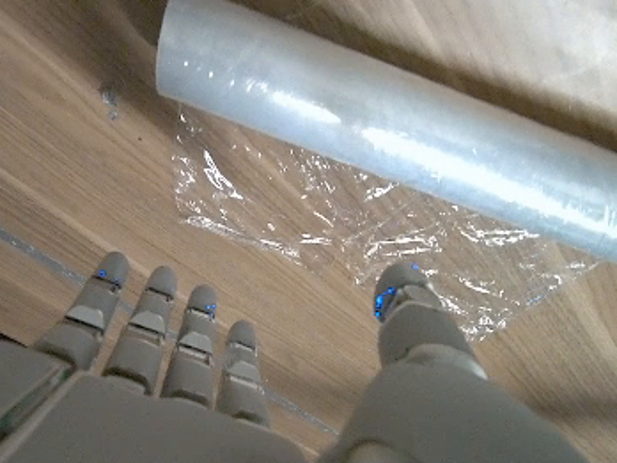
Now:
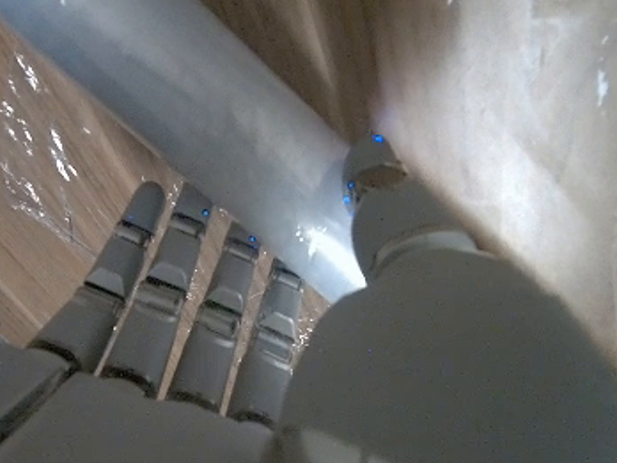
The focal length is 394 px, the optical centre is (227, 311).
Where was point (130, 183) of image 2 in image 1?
[272, 169]
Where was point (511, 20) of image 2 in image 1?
out of view
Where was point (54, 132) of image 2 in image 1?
[209, 155]
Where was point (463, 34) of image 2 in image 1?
out of view
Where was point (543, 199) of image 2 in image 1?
out of view
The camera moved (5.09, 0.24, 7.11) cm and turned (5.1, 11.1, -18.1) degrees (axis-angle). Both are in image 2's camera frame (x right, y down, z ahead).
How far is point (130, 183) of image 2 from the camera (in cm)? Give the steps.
In image 1: (272, 169)
Lens distortion: small, but non-square pixels can throw off triangulation
Estimated depth ≈ 20.2 cm
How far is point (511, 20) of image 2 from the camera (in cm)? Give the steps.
In image 1: out of view, so can't triangulate
Estimated depth ≈ 11.5 cm
